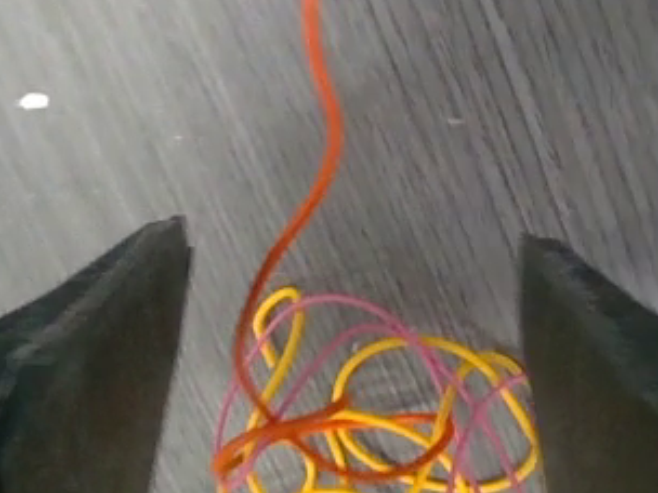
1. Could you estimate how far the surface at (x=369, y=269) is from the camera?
roughly 7.5 inches
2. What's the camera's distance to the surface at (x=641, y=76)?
roughly 6.5 inches
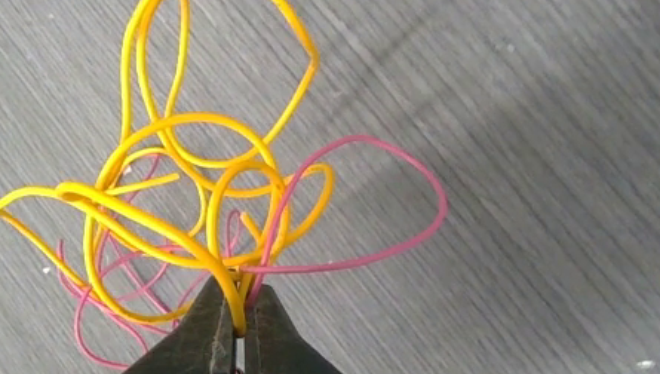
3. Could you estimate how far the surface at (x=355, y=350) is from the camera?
roughly 8.3 inches
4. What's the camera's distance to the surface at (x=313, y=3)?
roughly 7.6 inches
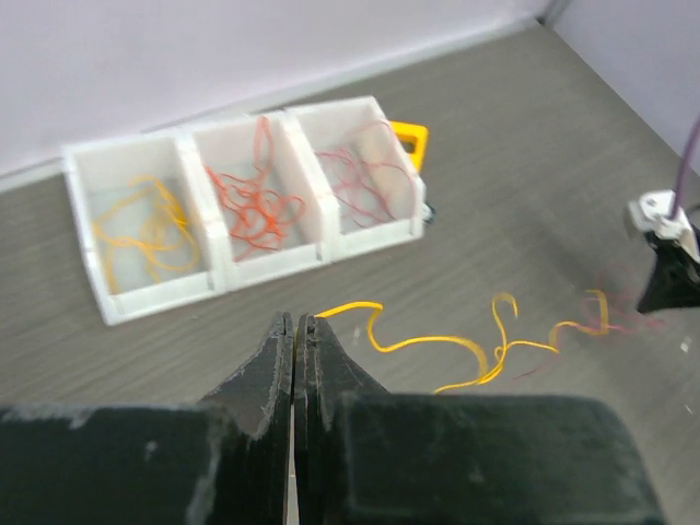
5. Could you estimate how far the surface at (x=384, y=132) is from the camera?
roughly 22.6 inches
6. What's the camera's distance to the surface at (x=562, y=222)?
roughly 27.2 inches
